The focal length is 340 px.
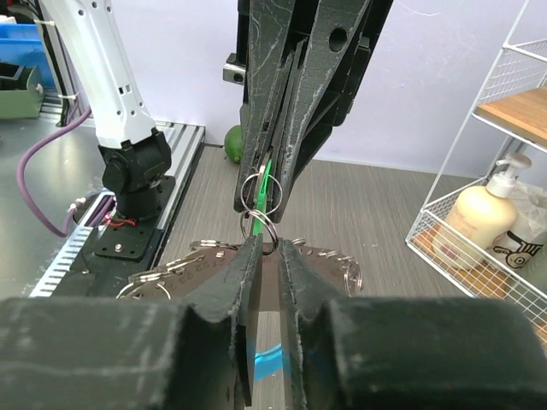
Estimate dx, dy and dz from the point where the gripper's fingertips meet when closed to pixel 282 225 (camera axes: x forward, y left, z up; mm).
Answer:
(421, -16, -17)

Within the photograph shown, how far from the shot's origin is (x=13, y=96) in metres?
0.68

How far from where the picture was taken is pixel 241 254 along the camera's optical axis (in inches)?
4.62

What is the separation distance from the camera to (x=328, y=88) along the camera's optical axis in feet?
0.55

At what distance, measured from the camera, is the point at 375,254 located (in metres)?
0.54

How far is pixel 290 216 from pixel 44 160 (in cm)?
47.9

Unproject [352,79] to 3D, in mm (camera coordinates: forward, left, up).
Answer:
(175, -41, 65)

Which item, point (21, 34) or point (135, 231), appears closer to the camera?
point (135, 231)

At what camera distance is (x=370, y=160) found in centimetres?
82.6

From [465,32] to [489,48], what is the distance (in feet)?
0.21

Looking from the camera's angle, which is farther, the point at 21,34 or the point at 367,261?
the point at 21,34

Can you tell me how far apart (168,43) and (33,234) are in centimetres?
43.2

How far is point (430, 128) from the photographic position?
76.1 centimetres

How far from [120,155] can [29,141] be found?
1.234 feet

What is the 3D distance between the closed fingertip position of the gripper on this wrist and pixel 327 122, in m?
0.09

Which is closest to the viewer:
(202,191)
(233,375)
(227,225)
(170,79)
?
(233,375)

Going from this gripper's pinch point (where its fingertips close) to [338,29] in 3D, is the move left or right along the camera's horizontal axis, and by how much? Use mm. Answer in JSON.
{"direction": "right", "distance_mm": 29}

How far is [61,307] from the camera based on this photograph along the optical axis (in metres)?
0.03

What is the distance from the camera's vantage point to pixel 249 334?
92 mm

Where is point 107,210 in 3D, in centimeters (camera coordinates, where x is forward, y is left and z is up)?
(54.8, 27.6, -1.0)

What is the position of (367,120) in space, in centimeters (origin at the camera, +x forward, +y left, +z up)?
(75.7, -20.9, 19.0)

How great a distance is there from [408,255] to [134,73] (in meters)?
0.66

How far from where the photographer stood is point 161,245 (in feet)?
1.67

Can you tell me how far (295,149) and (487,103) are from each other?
38.2cm

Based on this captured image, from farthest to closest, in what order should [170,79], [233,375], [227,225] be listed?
[170,79], [227,225], [233,375]

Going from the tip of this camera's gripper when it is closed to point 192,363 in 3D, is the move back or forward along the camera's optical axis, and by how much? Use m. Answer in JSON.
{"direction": "back", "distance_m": 0.106}

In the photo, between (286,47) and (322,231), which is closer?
(286,47)
